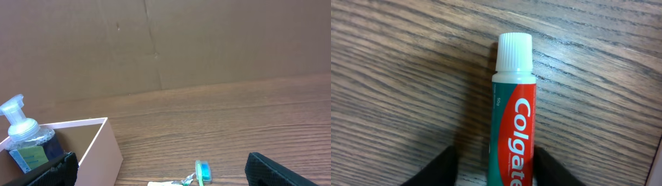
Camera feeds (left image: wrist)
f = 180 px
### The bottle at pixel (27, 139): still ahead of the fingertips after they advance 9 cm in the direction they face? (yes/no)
yes

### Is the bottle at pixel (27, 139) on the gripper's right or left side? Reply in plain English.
Aligning the TCP with the bottle at pixel (27, 139) requires a shift to the left.

